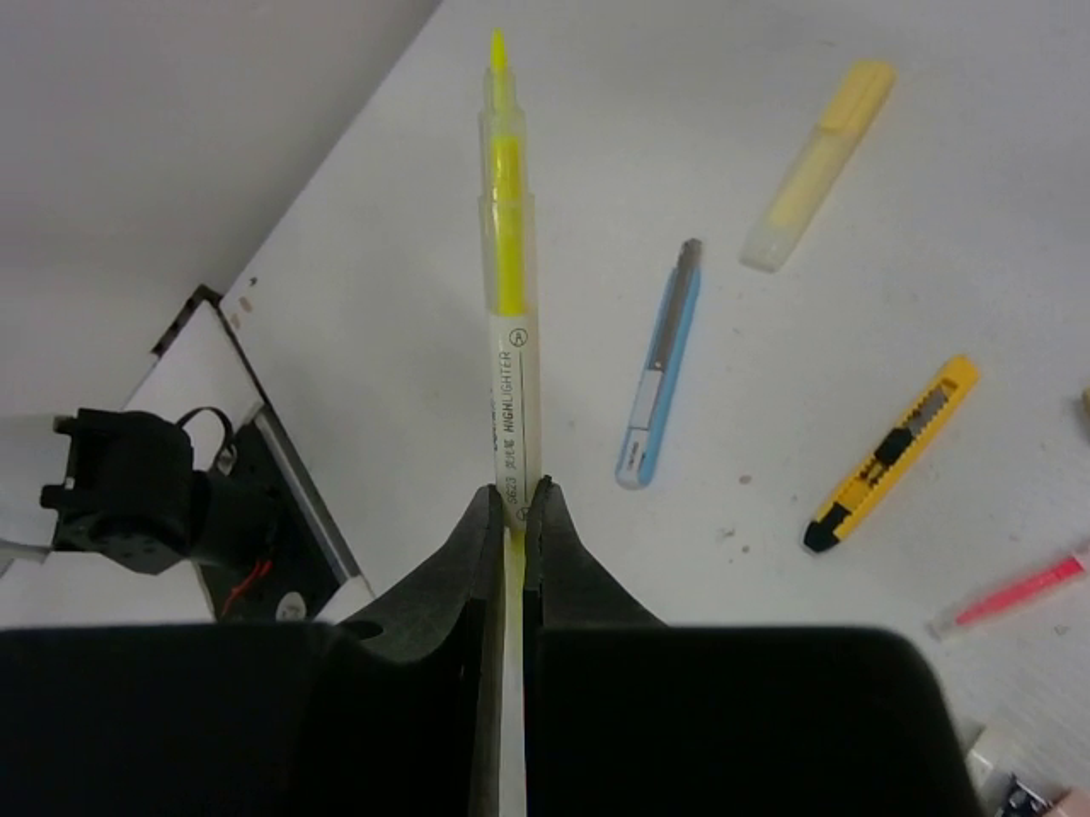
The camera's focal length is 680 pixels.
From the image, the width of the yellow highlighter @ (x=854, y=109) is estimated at 2.2 cm.
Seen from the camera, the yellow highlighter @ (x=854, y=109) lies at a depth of 33.5 cm.
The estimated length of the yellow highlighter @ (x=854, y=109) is 11.9 cm.
